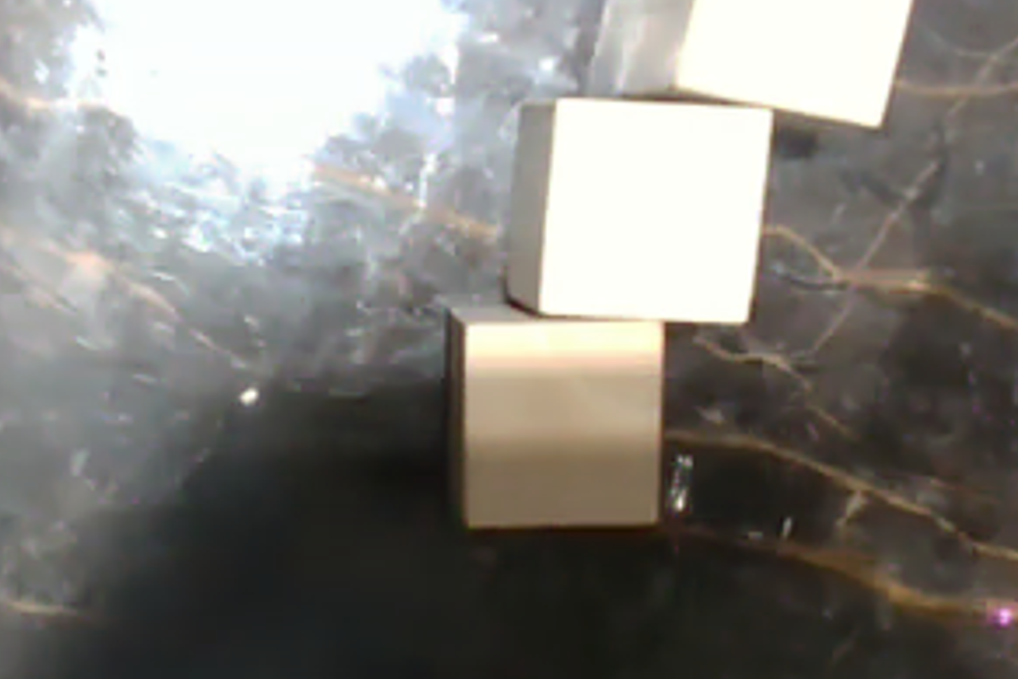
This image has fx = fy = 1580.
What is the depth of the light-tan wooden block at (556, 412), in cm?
23.0
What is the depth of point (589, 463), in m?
0.228
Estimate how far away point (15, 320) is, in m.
0.250
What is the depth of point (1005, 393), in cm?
25.8
